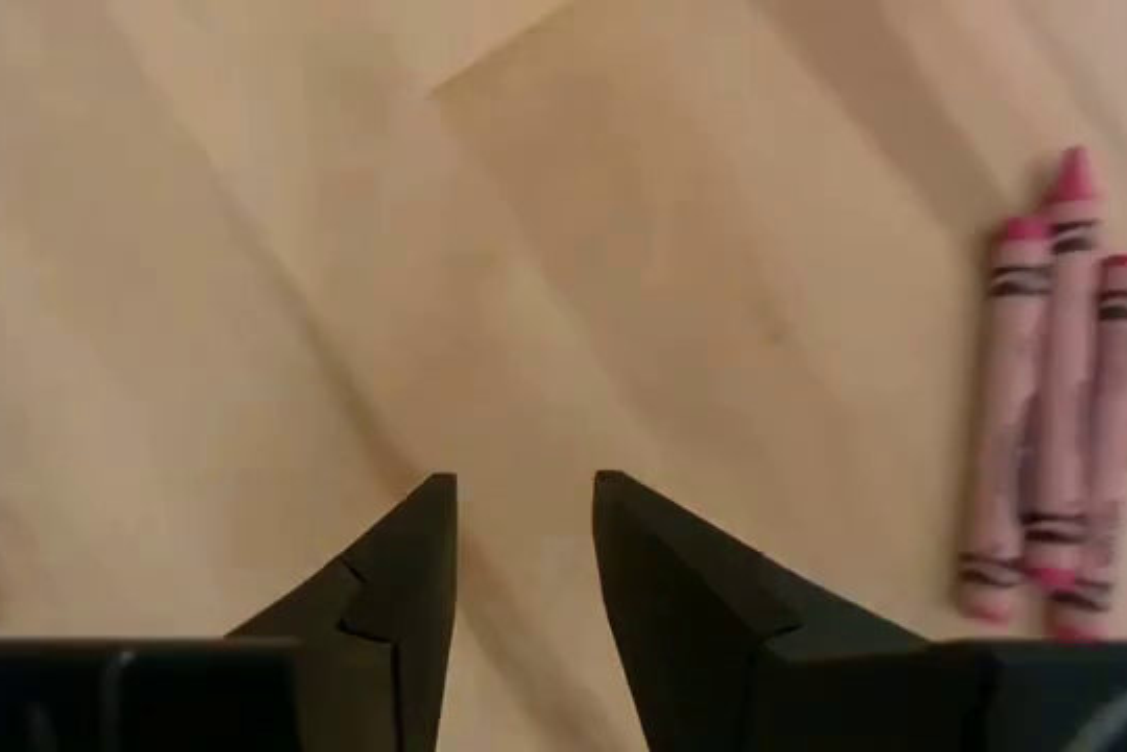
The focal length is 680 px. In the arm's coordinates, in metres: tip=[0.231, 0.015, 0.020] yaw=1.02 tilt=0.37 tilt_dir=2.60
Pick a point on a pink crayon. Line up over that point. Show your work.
Pink crayon: pixel (1054, 514)
Where the gripper would land: (520, 470)
Error right in the image ≈ 0.110 m
Error up in the image ≈ -0.010 m
Image right, in the arm's axes = (cos(yaw), sin(yaw)) = (cos(1.02), sin(1.02)) = (0.523, 0.852)
Image up, in the arm's axes = (-sin(yaw), cos(yaw)) = (-0.852, 0.523)
Move = error right * image right + error up * image up = 0.110 * (0.523, 0.852) + (-0.010) * (-0.852, 0.523) = (0.066, 0.088) m
Target = tip + move = (0.231, 0.015) + (0.066, 0.088) = (0.297, 0.103) m
Length of the move = sqrt(0.066^2 + 0.088^2) = 0.110 m
Lined up already (within 0.02 m)? 0.110 >= 0.02, so no
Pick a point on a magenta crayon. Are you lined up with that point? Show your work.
Magenta crayon: pixel (1080, 606)
Where the gripper would land: (520, 470)
Error right in the image ≈ 0.116 m
Error up in the image ≈ -0.028 m
Image right, in the arm's axes = (cos(yaw), sin(yaw)) = (cos(1.02), sin(1.02)) = (0.523, 0.852)
Image up, in the arm's axes = (-sin(yaw), cos(yaw)) = (-0.852, 0.523)
Move = error right * image right + error up * image up = 0.116 * (0.523, 0.852) + (-0.028) * (-0.852, 0.523) = (0.085, 0.084) m
Target = tip + move = (0.231, 0.015) + (0.085, 0.084) = (0.316, 0.099) m
Length of the move = sqrt(0.085^2 + 0.084^2) = 0.120 m
Lined up (within 0.02 m)? 0.120 >= 0.02, so no
